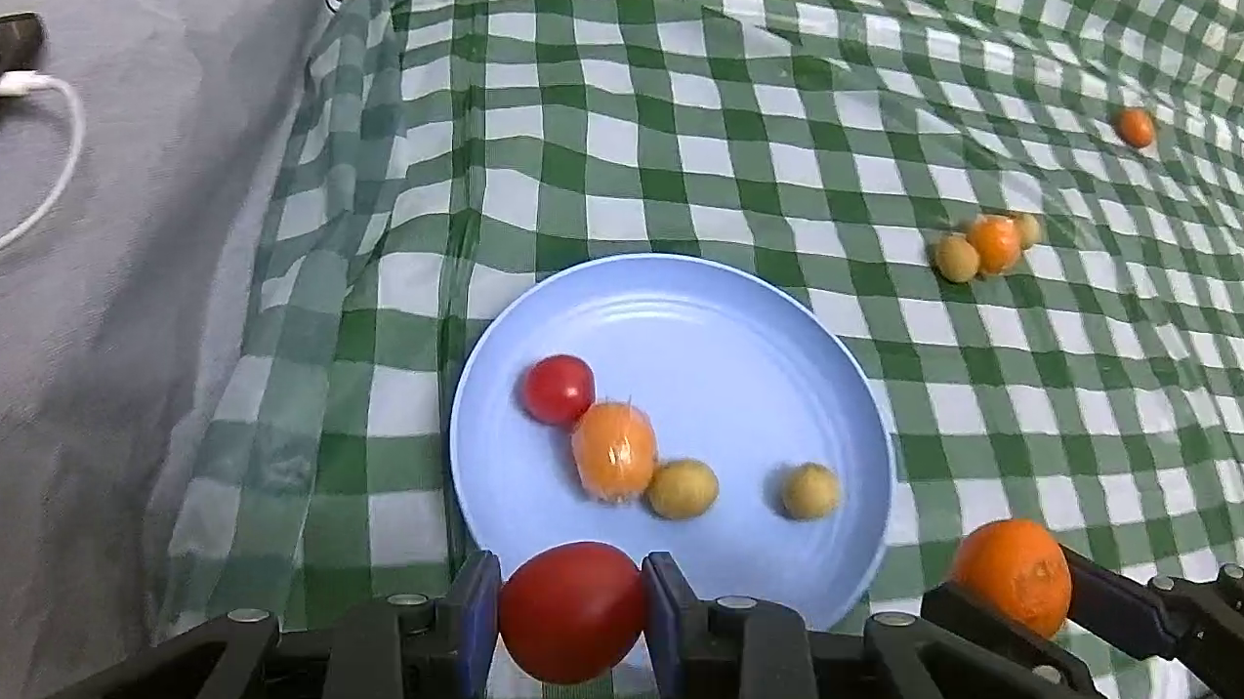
**Question:** Not the length, the width: how wide is the red tomato near <559, 387>? (Unit: cm) Number only.
**Answer:** 3.0

**Question:** I want the one farther from the camera, the orange fruit near <1010, 562> or the light blue plate.
**Answer:** light blue plate

